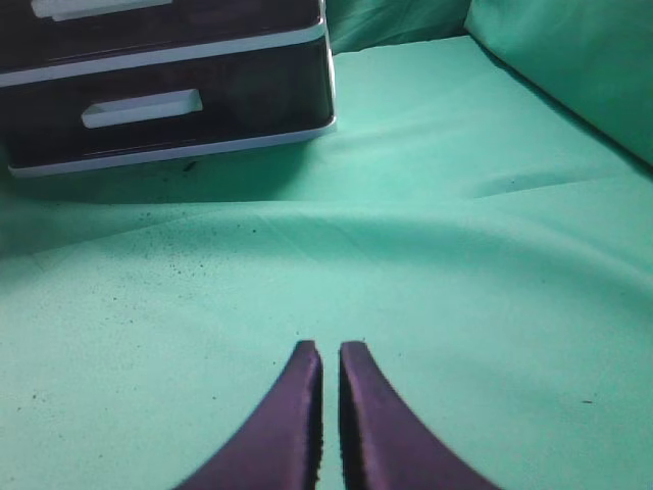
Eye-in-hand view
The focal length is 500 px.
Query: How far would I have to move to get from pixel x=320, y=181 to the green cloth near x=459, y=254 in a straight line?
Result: Straight line: 13 centimeters.
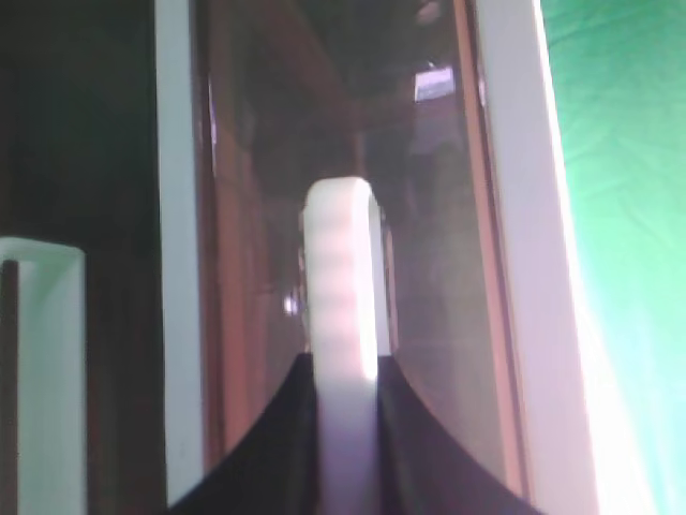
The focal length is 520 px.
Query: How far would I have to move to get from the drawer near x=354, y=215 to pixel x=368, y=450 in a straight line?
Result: Straight line: 4 centimeters.
